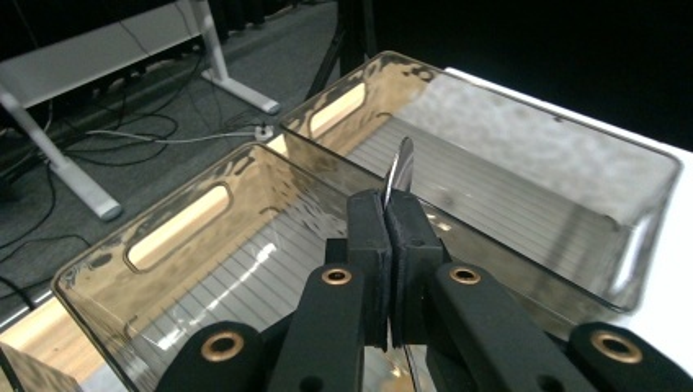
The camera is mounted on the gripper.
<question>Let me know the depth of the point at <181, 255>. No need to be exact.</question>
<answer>27 cm</answer>
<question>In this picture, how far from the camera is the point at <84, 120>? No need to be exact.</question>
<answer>152 cm</answer>
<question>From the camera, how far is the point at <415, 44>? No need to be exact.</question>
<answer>113 cm</answer>
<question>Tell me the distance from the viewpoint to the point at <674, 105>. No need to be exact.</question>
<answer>61 cm</answer>
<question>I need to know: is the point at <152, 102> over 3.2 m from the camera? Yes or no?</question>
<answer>no</answer>
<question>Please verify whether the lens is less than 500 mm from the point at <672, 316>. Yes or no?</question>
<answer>yes</answer>
